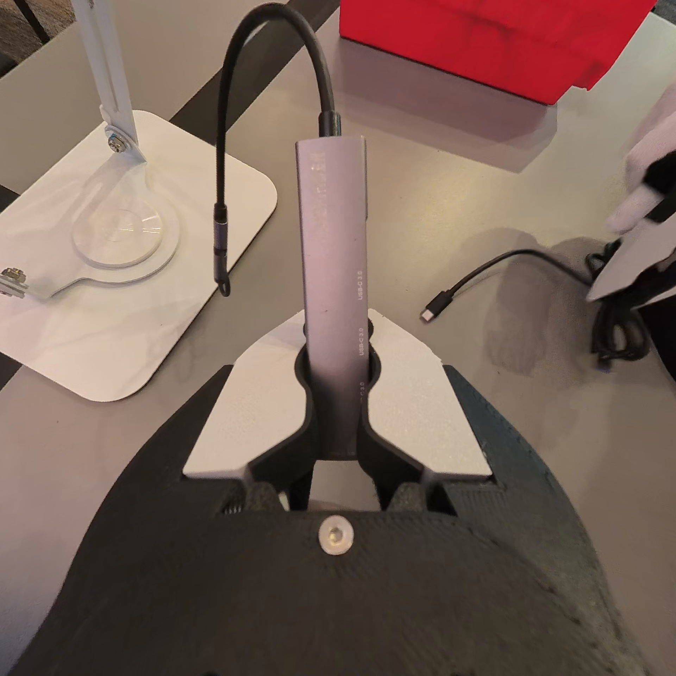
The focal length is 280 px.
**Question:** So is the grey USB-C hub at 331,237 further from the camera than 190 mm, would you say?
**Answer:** nope

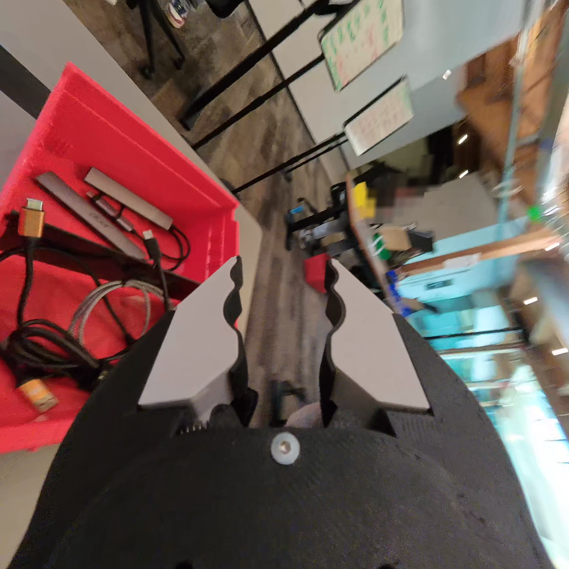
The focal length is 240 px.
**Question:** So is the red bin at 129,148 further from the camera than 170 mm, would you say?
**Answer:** yep

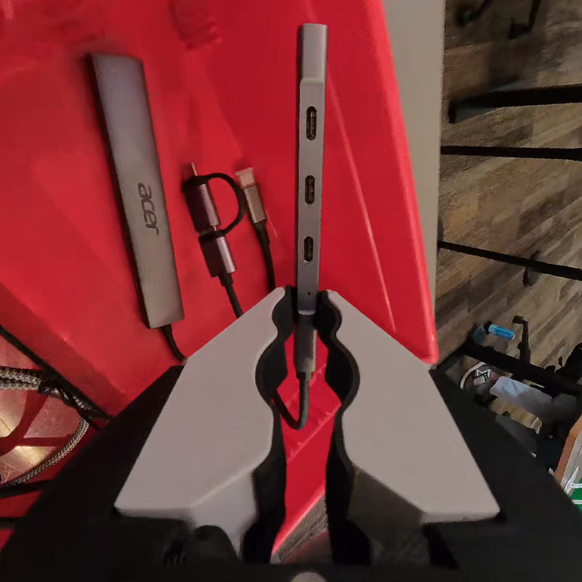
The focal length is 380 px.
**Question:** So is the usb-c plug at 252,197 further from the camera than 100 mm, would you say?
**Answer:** yep

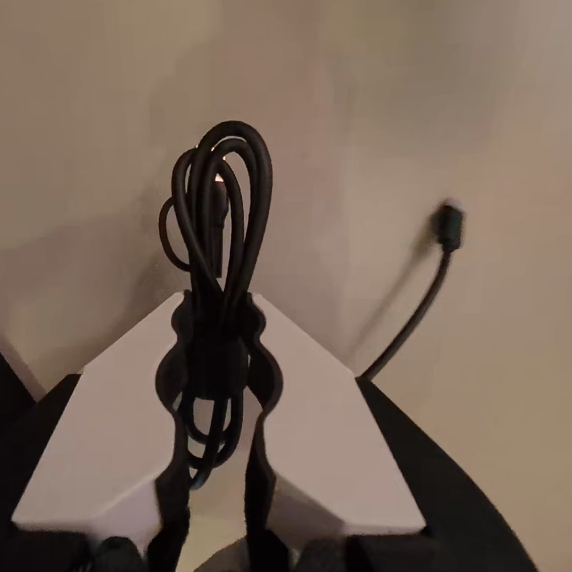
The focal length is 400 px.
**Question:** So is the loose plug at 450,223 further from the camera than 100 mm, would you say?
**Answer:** yep

